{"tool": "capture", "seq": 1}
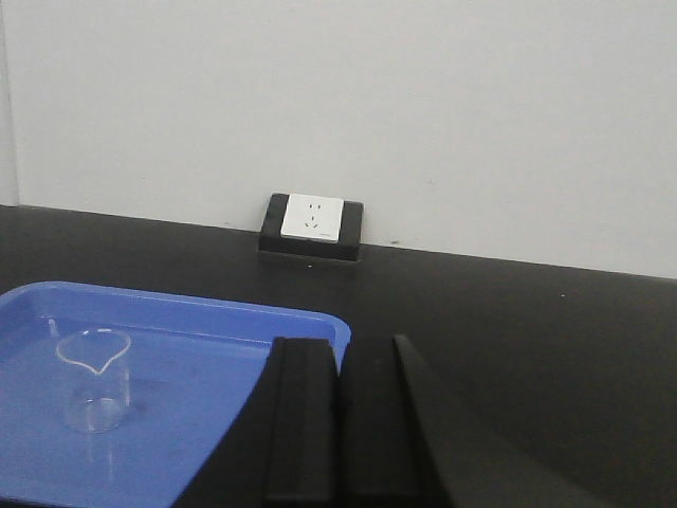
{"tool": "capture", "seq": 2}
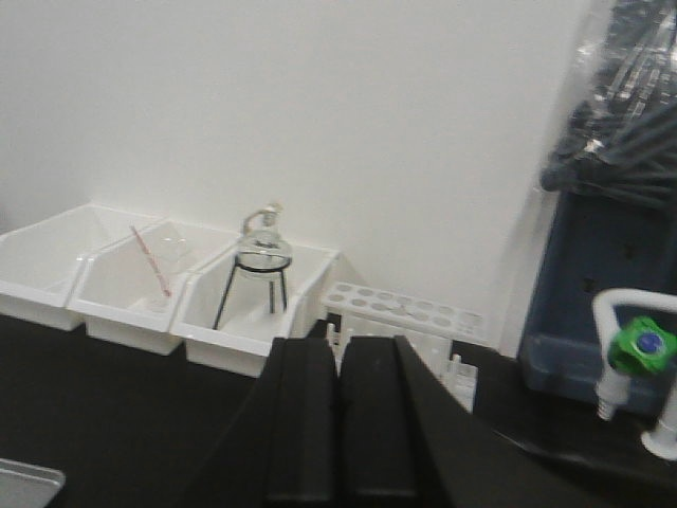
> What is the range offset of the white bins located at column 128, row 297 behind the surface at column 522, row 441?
~0.179 m
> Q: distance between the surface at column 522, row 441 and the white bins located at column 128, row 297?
~0.585 m
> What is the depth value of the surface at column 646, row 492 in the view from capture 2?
~0.568 m
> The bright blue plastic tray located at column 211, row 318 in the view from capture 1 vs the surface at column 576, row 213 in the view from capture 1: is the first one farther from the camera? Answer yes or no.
no
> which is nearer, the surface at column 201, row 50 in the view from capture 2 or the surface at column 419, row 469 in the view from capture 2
the surface at column 419, row 469 in the view from capture 2
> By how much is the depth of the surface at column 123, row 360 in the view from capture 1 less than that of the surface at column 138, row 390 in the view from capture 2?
0.267 m
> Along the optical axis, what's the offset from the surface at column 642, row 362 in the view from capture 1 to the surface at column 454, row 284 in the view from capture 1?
~0.158 m
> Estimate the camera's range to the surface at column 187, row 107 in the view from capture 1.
~0.820 m
